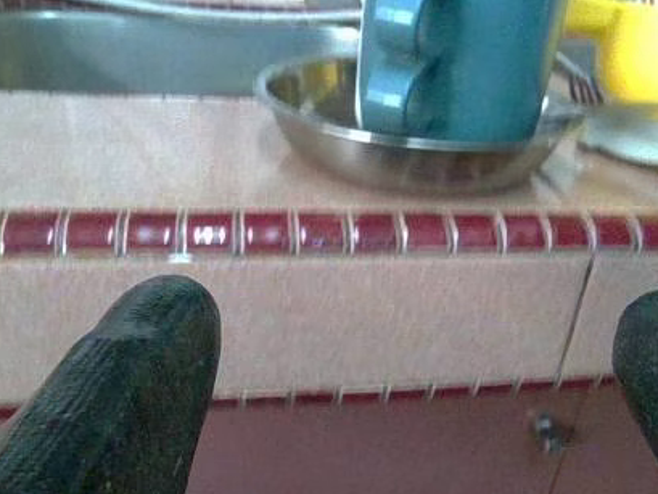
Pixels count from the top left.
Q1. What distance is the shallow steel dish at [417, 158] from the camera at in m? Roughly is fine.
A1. around 0.24m

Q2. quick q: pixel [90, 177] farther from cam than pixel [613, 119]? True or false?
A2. false

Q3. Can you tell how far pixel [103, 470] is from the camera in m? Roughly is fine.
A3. around 0.06m

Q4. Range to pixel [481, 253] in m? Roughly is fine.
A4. around 0.25m

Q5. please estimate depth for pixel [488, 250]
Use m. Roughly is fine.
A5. around 0.25m

